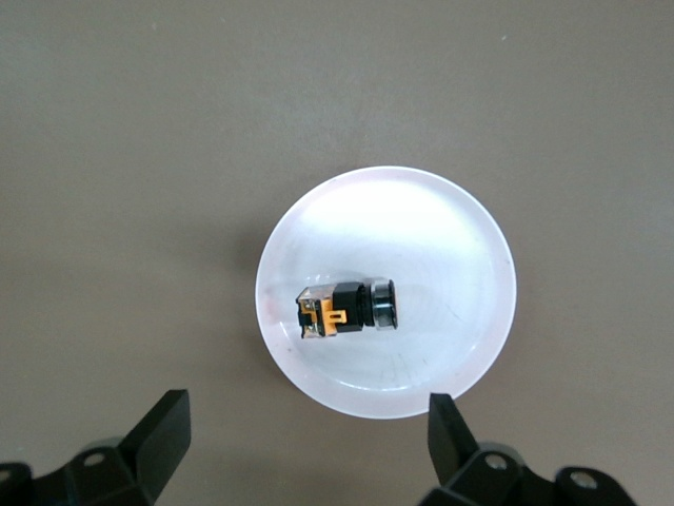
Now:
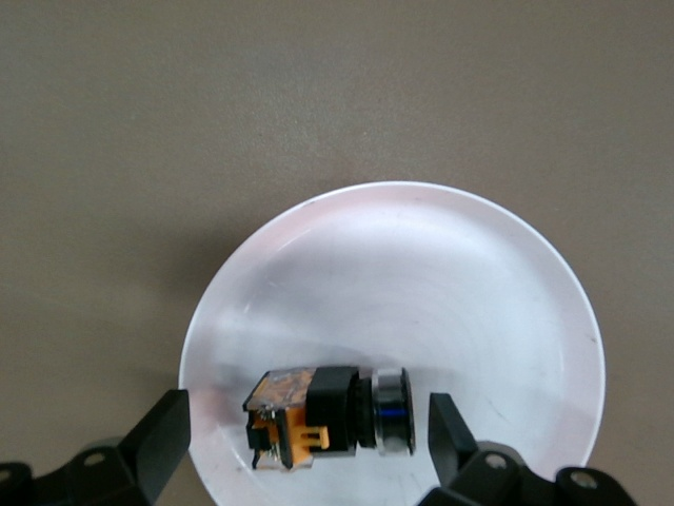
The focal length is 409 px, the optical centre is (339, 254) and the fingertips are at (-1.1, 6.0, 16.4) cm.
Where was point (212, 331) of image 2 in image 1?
[273, 262]
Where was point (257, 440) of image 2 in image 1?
[304, 319]
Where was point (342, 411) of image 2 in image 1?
[354, 301]
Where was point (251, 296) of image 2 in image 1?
[296, 239]
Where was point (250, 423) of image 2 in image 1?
[299, 310]
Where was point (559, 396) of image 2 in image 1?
[491, 303]
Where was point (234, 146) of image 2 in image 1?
[284, 146]
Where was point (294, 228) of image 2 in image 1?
[322, 196]
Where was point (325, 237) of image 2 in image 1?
[342, 202]
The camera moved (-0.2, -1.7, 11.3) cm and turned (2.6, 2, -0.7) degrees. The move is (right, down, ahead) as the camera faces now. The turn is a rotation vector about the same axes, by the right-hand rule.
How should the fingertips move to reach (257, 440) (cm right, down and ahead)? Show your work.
Match in image 1: (304, 319)
Lens distortion: small
Without the rotation = (304, 319) rotated by (-2.6, -2, 0.7) degrees = (288, 338)
Shift in y = 338 - 440 = -102 px
Pixels from centre = 338 - 254 = 84 px
Depth = (focal length * move down - pixels from centre * move ahead) / shift = (409 * (-1.7) - 84 * 11.3) / (-102) = (-695.3 - 949.2) / (-102) = -1644.5 / (-102) = 16.1 cm
Right of the camera = (x - centre x) * depth / focal length = (257 - 339) * 16.1 / 409 = -3.2 cm
Down from the camera = (y - centre y) * depth / focal length = (440 - 254) * 16.1 / 409 = 7.3 cm
From the fingertips = (right, down, depth) - fingertips = (-3.2, 7.3, 16.1) - (-1.1, 6.0, 16.4) = (-2.1, 1.3, -0.3) cm
Between the fingers? maybe
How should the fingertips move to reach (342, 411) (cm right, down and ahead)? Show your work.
Match in image 1: (354, 301)
Lens distortion: small
Without the rotation = (354, 301) rotated by (-2.6, -2, 0.7) degrees = (339, 320)
Shift in y = 320 - 411 = -91 px
Pixels from centre = 320 - 254 = 66 px
Depth = (focal length * move down - pixels from centre * move ahead) / shift = (409 * (-1.7) - 66 * 11.3) / (-91) = (-695.3 - 745.8) / (-91) = -1441.1 / (-91) = 15.8 cm
Right of the camera = (x - centre x) * depth / focal length = (342 - 339) * 15.8 / 409 = 0.1 cm
Down from the camera = (y - centre y) * depth / focal length = (411 - 254) * 15.8 / 409 = 6.1 cm
From the fingertips = (right, down, depth) - fingertips = (0.1, 6.1, 15.8) - (-1.1, 6.0, 16.4) = (1.2, 0.1, -0.6) cm
Between the fingers? yes
